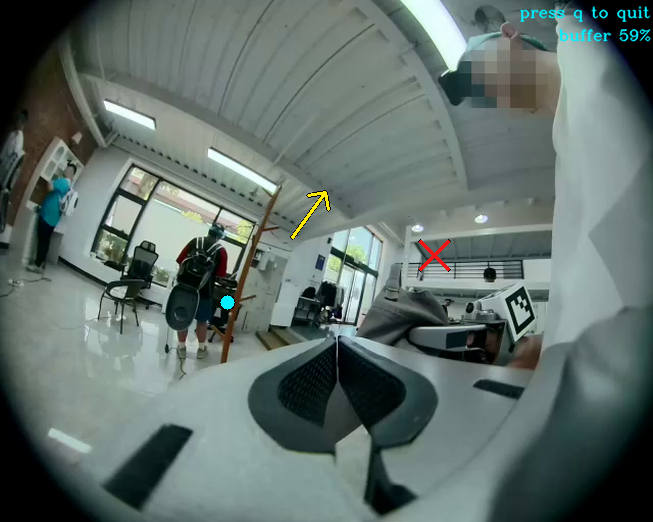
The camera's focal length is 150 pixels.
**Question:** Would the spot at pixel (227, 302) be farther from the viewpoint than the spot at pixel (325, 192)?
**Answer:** No.

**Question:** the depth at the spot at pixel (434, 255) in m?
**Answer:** Approx. 1.6 m.

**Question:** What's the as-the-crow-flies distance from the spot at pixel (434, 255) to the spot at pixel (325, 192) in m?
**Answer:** Approx. 2.0 m.

